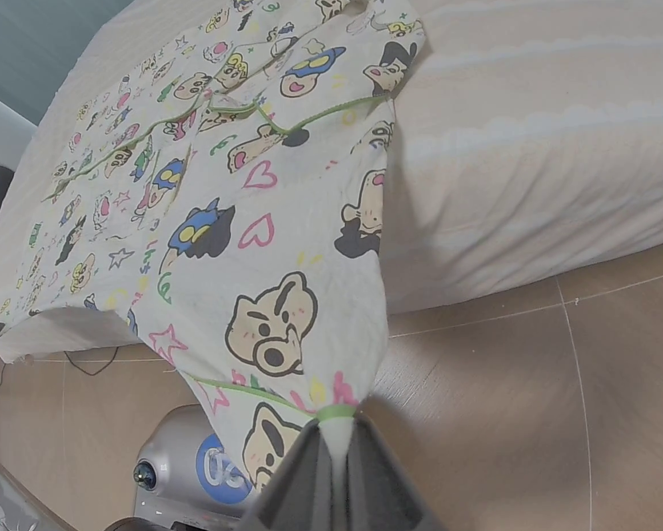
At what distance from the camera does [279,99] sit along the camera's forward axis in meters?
0.19

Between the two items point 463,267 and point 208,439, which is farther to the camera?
point 208,439

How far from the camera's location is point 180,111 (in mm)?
286

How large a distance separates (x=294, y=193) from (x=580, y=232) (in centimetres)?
23.0

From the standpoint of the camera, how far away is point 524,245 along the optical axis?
216 millimetres

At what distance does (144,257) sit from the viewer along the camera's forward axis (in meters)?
0.17

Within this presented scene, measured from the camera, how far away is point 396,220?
0.20 metres

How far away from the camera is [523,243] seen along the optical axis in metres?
0.21

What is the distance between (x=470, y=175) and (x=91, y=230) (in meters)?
0.34

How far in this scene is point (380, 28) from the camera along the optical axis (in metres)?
0.22

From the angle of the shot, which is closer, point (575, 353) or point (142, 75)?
point (142, 75)

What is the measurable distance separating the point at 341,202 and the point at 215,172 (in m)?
0.10

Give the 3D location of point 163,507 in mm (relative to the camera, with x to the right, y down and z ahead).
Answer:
(-254, 367, 334)

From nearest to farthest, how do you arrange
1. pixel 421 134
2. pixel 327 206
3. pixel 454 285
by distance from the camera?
pixel 327 206 → pixel 421 134 → pixel 454 285

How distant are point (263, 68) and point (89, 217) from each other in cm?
24.1

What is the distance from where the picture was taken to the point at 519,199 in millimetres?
181

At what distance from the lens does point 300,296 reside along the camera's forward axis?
114 mm

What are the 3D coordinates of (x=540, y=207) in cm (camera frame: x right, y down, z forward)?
(15.0, -4.1, 18.4)

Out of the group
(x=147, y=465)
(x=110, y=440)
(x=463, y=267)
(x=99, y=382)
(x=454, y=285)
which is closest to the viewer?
(x=463, y=267)

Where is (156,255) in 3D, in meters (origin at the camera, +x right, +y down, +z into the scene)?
(-0.109, -0.006, 0.168)

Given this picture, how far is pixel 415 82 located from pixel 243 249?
175 millimetres

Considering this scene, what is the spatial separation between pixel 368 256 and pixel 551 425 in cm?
55.8

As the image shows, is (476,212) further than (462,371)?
No
